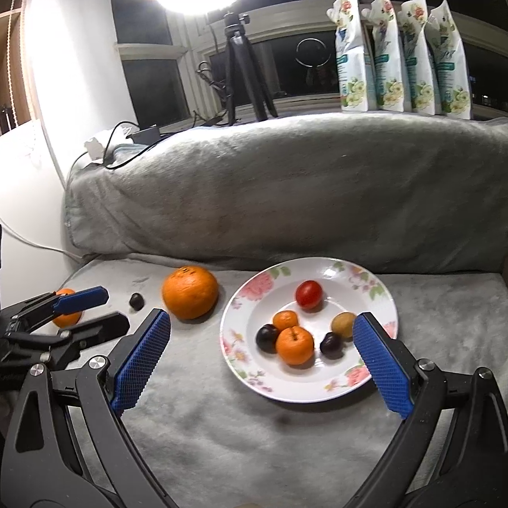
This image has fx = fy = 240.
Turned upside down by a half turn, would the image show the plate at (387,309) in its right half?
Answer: no
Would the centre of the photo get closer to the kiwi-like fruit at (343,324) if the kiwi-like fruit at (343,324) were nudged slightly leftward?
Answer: yes
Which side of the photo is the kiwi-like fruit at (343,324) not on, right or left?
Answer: left
